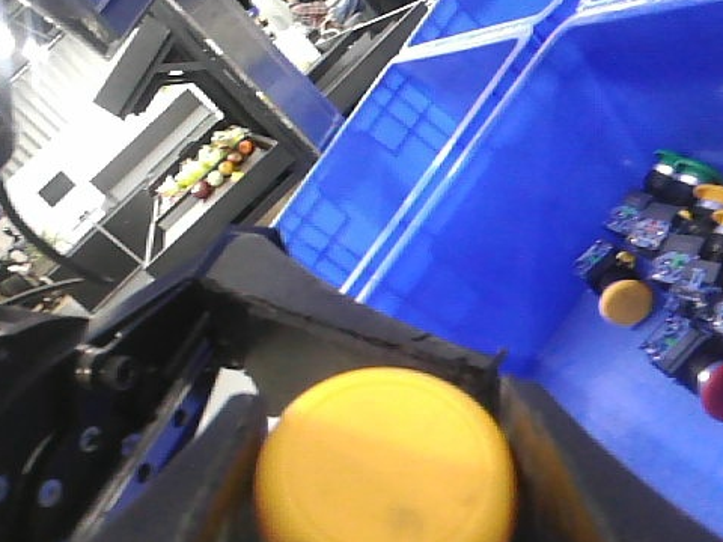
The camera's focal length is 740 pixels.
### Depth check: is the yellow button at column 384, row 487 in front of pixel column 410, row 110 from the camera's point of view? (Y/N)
Y.

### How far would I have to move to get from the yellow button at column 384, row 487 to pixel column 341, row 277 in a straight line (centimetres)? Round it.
92 centimetres.

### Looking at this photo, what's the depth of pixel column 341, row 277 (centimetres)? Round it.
102 centimetres.

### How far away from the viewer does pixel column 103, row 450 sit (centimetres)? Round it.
16 centimetres.

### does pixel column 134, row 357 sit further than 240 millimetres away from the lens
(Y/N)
N.

